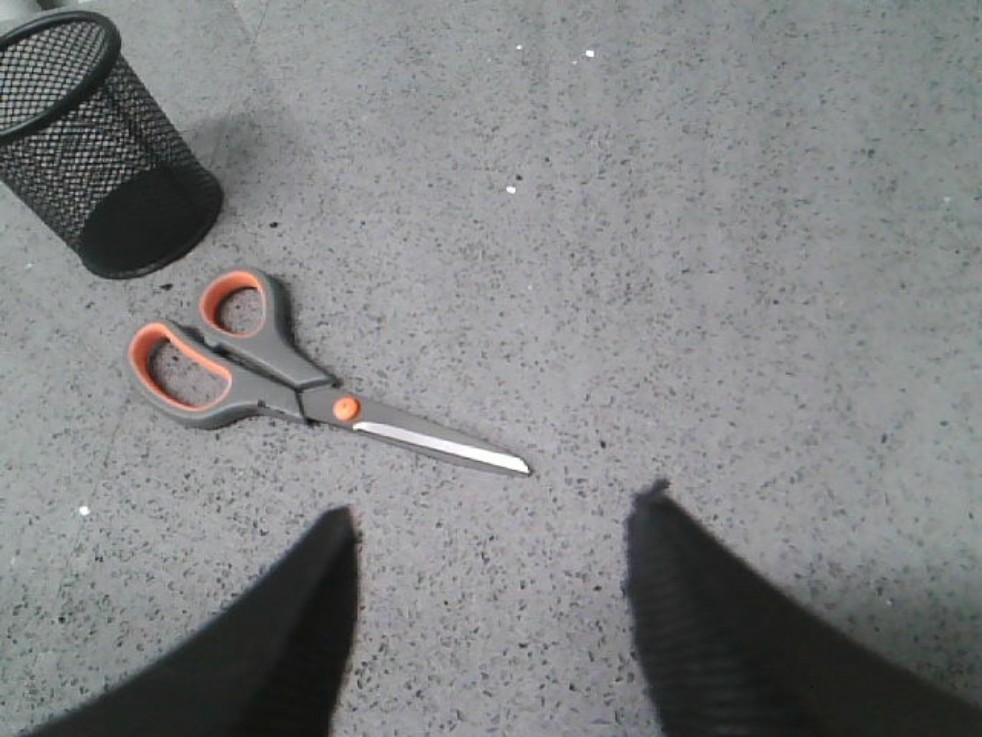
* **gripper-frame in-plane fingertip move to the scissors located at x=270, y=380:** 93 millimeters left, 52 millimeters down.
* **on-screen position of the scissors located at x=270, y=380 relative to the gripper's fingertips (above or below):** Above.
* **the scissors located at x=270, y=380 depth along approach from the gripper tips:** 196 millimeters.
